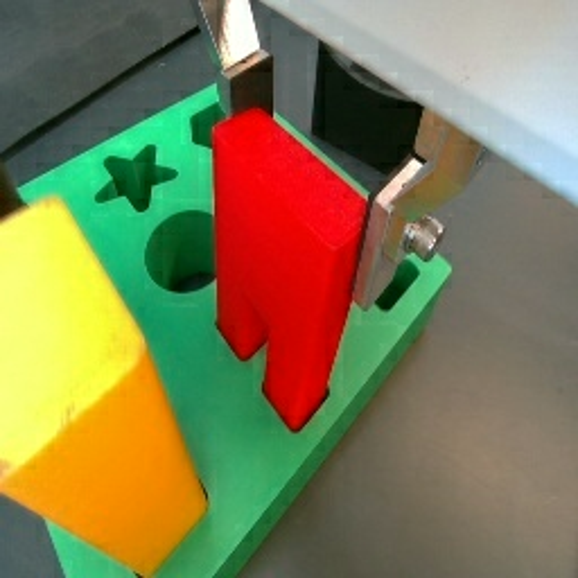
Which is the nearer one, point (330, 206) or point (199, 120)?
point (330, 206)

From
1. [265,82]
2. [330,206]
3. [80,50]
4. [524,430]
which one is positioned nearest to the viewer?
[330,206]

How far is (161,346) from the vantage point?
0.189 metres

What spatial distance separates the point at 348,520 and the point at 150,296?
0.149 m

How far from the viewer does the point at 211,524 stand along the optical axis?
0.151 m

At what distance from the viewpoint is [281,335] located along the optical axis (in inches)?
5.89

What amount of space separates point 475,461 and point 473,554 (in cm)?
4.1

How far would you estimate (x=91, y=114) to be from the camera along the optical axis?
36.8cm

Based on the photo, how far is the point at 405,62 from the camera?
0.229 ft

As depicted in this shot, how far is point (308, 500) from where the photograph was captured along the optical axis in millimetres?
203

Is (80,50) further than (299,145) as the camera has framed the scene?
Yes

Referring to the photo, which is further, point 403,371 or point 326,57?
point 326,57

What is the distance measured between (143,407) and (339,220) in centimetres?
7.1

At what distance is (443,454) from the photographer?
21.9 centimetres

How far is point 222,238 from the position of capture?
15.9cm

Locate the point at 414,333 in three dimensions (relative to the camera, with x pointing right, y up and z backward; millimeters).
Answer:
(87, -20, -232)

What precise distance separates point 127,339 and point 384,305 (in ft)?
0.660

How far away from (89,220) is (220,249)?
0.119 meters

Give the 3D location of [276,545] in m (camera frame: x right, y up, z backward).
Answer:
(-0.003, -0.104, -0.192)

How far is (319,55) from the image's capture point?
32.0 cm

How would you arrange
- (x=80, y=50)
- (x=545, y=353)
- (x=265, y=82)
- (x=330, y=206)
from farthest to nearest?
(x=80, y=50), (x=545, y=353), (x=265, y=82), (x=330, y=206)

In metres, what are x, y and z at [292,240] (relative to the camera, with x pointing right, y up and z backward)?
(0.003, 0.013, -0.121)

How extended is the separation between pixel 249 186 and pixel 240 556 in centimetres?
12.6
